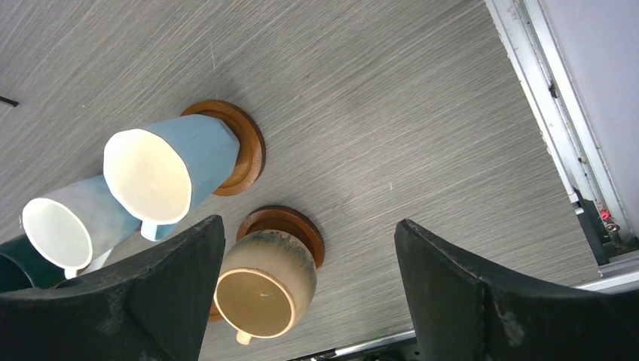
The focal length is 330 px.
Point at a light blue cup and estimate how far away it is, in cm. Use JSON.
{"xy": [169, 158], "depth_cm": 24.9}
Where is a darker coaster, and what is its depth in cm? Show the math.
Pixel: (273, 217)
Endpoints: (246, 217), (323, 245)
Size in pixels = √((323 - 246)² + (245 - 217)²) = 82 px
True size ≈ 9.5 cm
Depth = focal length · true size / size in pixels = 330 · 9.5 / 82 = 38.2 cm
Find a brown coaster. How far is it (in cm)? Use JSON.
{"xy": [218, 109], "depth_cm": 34.3}
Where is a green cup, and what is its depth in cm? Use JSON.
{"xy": [27, 271], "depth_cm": 39.1}
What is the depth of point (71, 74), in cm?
38.3
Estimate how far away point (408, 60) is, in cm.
29.4
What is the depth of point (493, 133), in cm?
29.9
